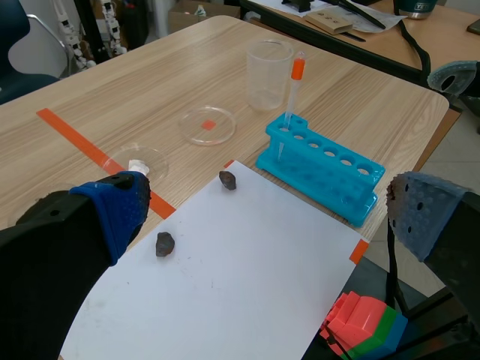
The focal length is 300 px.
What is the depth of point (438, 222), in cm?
8.5
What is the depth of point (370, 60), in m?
0.73
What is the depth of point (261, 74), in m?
0.46
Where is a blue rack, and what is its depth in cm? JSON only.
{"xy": [339, 178], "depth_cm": 36.4}
